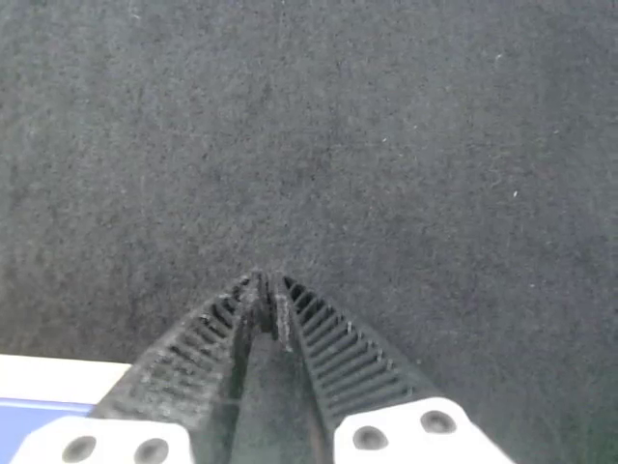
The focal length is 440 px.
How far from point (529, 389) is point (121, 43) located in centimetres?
18.2

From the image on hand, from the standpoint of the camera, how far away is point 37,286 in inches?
5.78

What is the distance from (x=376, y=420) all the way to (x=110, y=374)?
10.0 cm

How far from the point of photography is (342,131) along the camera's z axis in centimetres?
15.1

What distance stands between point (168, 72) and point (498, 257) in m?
0.129

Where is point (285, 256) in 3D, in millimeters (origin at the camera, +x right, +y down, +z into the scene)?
(-6, 11, 149)

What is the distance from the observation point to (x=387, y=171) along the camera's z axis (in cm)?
15.1

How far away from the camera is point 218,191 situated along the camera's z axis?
0.489 ft

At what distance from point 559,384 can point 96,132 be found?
7.05 inches

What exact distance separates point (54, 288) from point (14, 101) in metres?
0.064

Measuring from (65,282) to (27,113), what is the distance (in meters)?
0.059

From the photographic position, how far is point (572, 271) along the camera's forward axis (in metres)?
0.152

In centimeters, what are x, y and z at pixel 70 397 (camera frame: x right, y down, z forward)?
(-7.5, 5.5, 14.1)

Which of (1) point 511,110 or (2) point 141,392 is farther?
(1) point 511,110

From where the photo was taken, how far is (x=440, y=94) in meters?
0.153

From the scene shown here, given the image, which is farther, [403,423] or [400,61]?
[400,61]

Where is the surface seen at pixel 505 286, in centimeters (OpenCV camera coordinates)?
(6.9, 2.1, 15.1)

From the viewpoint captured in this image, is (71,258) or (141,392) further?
(71,258)

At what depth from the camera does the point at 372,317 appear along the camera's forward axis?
14.9 cm

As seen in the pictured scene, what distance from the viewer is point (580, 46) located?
155 millimetres

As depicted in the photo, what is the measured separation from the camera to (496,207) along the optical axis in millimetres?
152
